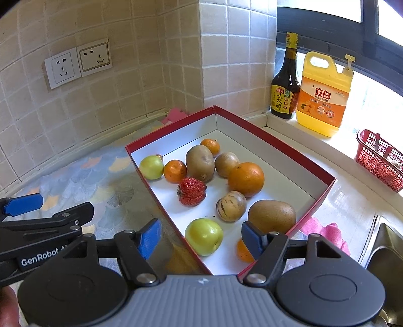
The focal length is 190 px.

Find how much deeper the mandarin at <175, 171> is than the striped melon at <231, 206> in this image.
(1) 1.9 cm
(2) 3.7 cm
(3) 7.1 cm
(3) 7.1 cm
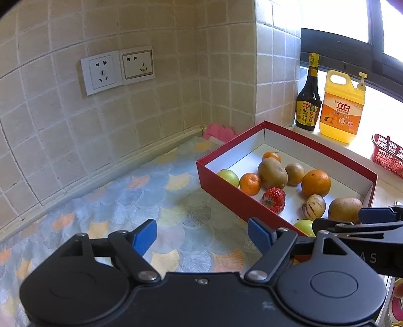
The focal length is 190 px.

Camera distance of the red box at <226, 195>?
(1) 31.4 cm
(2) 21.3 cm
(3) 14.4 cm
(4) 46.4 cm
(1) 31.4 cm
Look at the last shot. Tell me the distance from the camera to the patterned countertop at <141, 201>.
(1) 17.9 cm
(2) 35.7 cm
(2) 35.7 cm
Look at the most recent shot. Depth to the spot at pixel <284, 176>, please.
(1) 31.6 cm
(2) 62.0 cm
(1) 31.6 cm
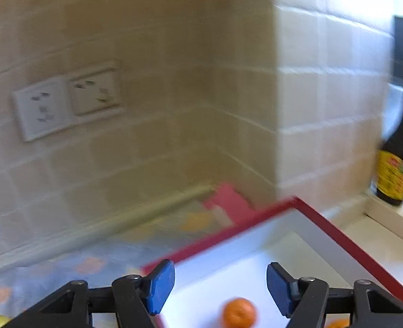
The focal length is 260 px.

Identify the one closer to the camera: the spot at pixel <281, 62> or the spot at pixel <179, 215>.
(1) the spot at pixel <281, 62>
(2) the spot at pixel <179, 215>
(1) the spot at pixel <281, 62>
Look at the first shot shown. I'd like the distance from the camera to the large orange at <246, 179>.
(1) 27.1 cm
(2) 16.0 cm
(1) 27.1 cm
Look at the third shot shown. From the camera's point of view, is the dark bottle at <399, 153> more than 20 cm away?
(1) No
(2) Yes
(2) Yes
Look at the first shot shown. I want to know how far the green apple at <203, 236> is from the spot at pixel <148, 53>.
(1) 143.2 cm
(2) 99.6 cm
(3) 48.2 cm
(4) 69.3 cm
(3) 48.2 cm
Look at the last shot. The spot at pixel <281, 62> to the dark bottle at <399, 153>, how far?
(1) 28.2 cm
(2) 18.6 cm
(1) 28.2 cm
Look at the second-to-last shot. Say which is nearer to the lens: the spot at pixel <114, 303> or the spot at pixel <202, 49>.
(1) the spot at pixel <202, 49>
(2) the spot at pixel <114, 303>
(2) the spot at pixel <114, 303>
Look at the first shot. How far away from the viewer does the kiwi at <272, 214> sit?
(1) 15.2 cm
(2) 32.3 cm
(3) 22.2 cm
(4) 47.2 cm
(3) 22.2 cm
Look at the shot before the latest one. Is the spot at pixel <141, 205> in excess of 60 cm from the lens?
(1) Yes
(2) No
(2) No
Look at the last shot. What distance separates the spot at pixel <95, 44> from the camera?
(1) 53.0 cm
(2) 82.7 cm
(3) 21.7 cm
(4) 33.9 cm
(4) 33.9 cm
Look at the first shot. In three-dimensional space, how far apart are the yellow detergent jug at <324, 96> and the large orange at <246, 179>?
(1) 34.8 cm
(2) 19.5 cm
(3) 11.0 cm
(1) 34.8 cm
